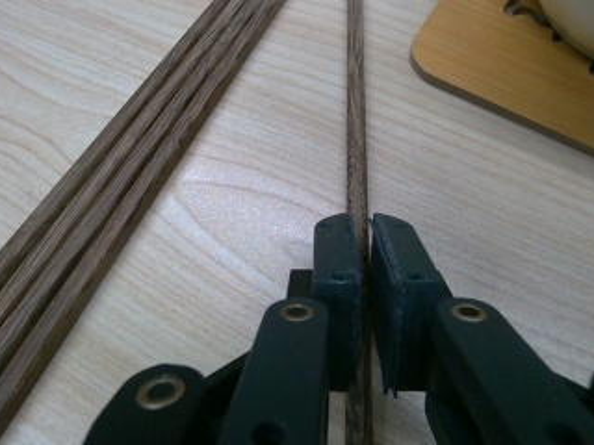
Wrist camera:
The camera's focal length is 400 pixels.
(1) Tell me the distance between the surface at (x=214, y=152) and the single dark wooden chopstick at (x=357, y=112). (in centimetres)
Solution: About 4.8 cm
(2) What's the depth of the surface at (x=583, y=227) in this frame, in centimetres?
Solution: About 11.2 cm
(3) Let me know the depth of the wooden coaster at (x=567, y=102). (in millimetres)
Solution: About 123 mm
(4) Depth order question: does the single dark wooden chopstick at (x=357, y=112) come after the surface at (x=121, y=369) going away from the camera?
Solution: Yes
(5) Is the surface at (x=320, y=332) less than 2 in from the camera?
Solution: No
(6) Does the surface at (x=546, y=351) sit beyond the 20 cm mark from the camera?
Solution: No
